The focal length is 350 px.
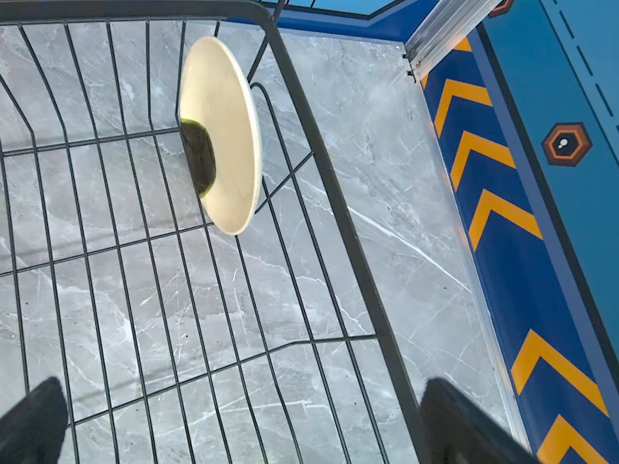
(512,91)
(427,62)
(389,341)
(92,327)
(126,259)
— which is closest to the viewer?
(389,341)

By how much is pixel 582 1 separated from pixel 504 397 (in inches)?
15.48

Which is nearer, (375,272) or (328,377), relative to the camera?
(328,377)

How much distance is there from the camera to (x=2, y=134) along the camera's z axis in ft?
0.923

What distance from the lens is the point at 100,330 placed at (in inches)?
11.11

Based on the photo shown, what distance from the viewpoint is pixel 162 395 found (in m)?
0.292

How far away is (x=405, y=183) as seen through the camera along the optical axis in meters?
0.458

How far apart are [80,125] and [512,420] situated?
0.537 meters

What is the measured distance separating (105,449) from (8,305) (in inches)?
5.26

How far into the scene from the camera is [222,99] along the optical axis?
26.8cm

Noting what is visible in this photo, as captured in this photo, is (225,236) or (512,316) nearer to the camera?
(225,236)

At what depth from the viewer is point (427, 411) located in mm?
106

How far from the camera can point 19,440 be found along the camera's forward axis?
0.068 meters

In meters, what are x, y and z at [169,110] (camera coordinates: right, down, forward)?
(-0.154, -0.125, 0.355)

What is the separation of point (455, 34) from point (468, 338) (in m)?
0.380

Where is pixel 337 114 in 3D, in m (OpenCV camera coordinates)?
(0.032, -0.140, 0.446)

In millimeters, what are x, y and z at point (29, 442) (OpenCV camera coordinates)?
(-61, 43, 72)

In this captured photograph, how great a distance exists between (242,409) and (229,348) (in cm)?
4.8

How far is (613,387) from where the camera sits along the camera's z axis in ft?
1.340

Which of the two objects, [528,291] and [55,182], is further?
[528,291]

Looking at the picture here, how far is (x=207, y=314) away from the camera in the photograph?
32.2 centimetres

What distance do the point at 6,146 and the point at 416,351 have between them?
450 millimetres

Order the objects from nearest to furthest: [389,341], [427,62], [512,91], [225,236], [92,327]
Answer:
1. [389,341]
2. [92,327]
3. [225,236]
4. [512,91]
5. [427,62]
